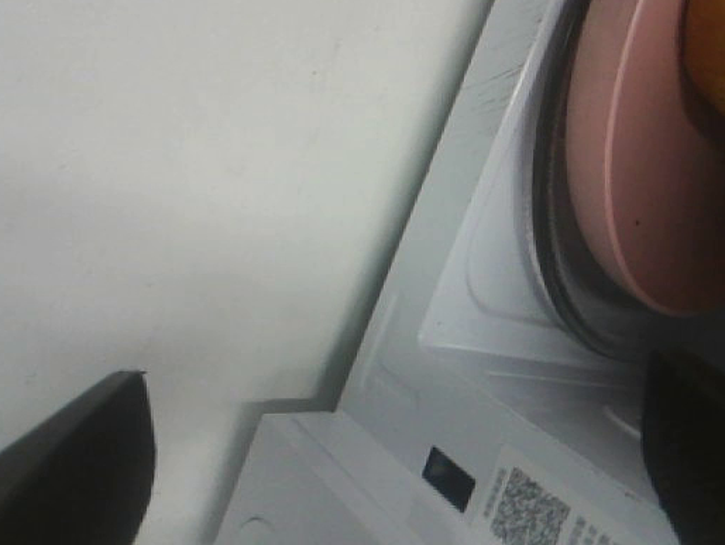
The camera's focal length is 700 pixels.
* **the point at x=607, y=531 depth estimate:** 174 mm.
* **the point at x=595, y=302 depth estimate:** 313 mm.
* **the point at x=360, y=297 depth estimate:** 299 mm.
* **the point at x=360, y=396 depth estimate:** 273 mm.
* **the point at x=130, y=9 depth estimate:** 207 mm.
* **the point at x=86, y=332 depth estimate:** 239 mm.
